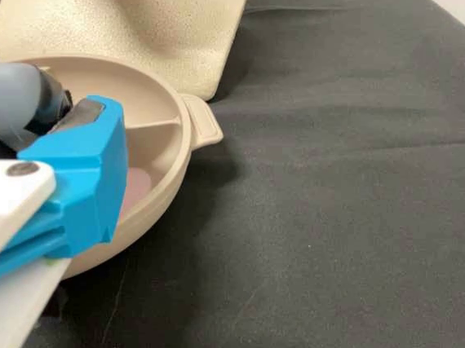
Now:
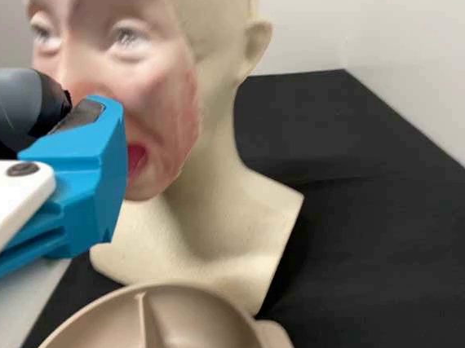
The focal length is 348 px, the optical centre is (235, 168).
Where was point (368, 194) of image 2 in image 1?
[326, 22]
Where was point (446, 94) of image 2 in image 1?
out of view
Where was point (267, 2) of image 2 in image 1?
out of view
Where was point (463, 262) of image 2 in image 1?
[413, 77]
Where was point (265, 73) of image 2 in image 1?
out of view
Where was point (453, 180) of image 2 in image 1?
[418, 14]
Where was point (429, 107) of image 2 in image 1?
out of view
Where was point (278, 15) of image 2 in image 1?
out of view
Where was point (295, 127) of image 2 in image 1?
out of view
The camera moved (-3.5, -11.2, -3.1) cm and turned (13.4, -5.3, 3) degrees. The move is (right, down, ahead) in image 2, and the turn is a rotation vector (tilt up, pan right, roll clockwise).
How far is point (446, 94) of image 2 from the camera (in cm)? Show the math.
Match in image 1: out of view, so can't triangulate
Depth by eye ~ 52.3 cm
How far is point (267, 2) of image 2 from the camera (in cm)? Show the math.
Match in image 1: out of view, so can't triangulate
Depth by eye ~ 83.8 cm
